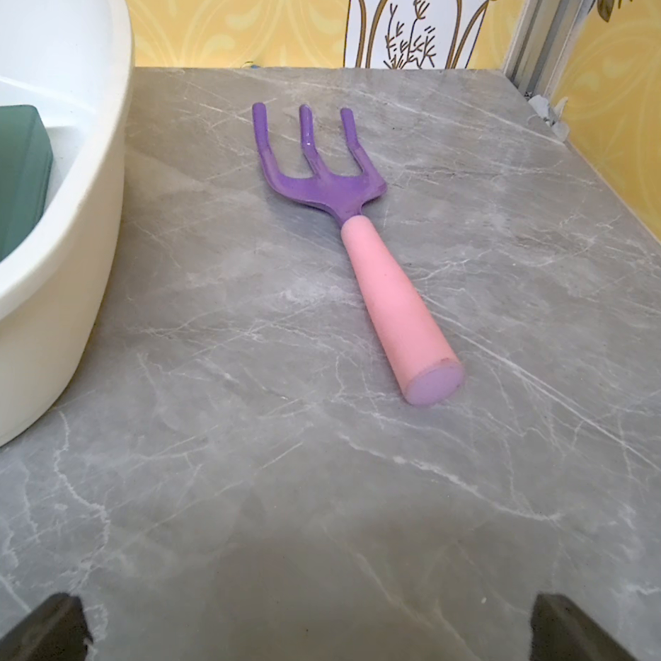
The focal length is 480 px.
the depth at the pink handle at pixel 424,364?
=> 19.1 cm
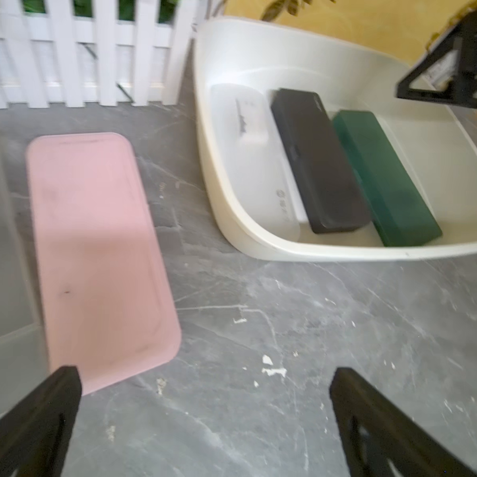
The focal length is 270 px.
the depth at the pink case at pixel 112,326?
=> 19.2 cm
